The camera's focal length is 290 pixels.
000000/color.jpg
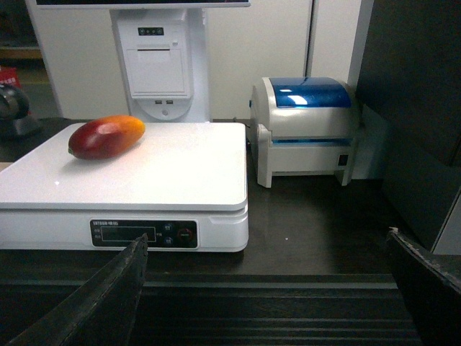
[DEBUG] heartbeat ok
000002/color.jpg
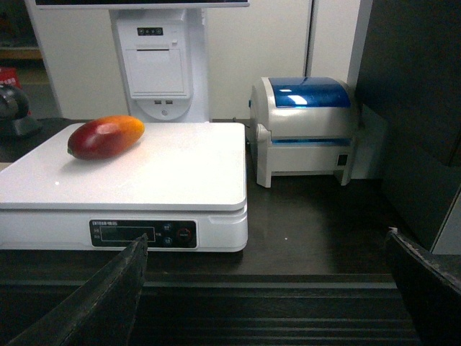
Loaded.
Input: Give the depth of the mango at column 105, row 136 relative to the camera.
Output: 16.3 in
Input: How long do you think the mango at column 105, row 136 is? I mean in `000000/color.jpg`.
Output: 4.4 in
